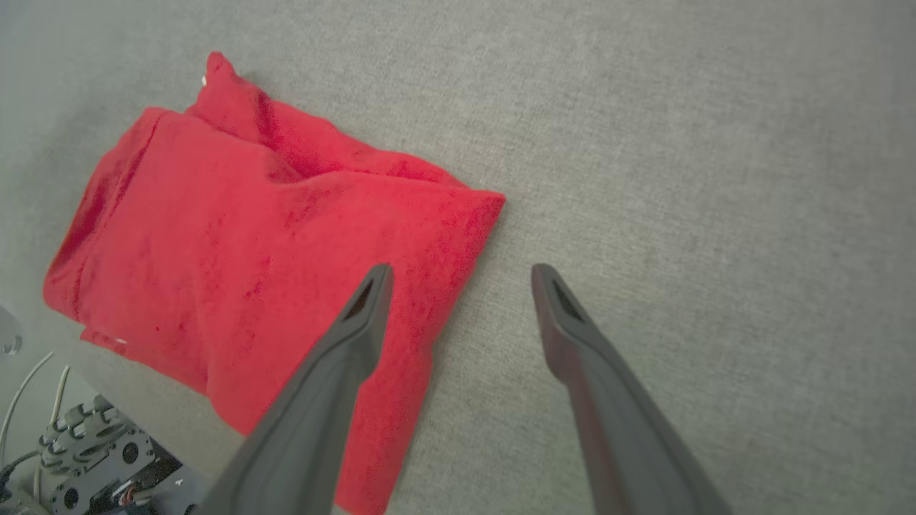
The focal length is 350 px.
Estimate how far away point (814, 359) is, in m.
0.14
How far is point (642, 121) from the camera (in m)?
0.18
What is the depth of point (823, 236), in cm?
15.3
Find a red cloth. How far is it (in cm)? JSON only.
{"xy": [237, 251], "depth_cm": 16.2}
